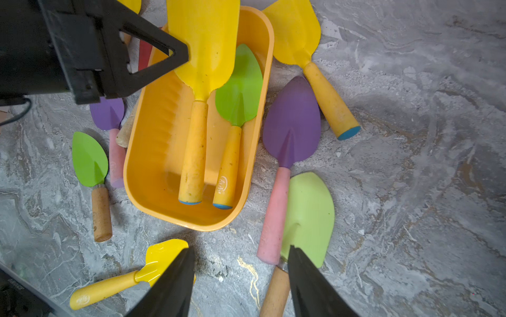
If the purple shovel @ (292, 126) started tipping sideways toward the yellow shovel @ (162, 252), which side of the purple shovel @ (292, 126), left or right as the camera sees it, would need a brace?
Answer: Left
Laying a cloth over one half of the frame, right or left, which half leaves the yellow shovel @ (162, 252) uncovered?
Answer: Right
